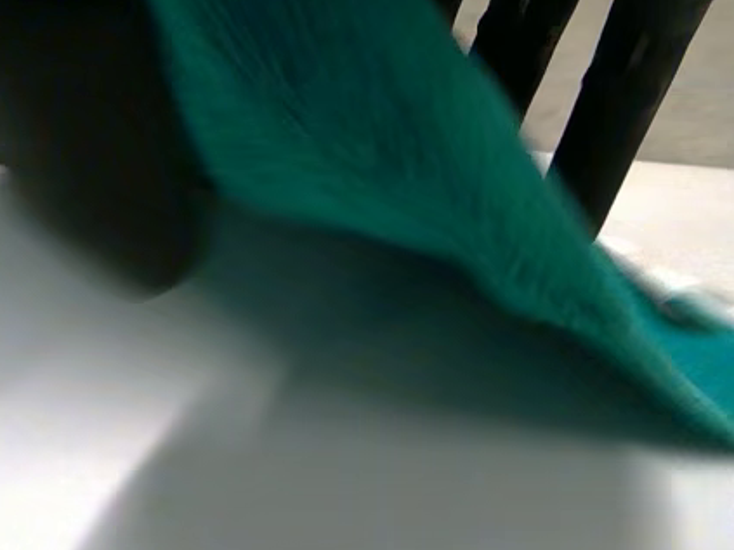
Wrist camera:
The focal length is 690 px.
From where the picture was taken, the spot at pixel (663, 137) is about 590mm away.
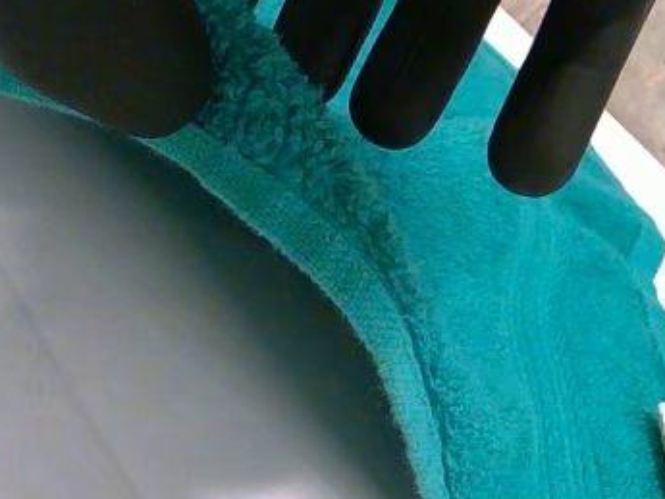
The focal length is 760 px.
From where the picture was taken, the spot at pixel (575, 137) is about 122mm away.
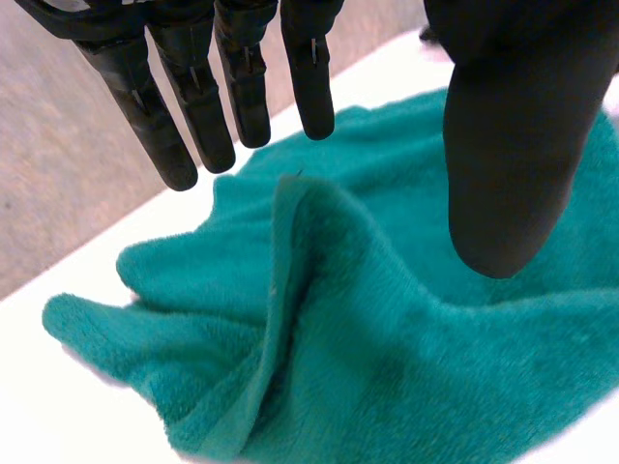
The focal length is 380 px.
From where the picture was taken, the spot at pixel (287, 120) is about 676mm away.
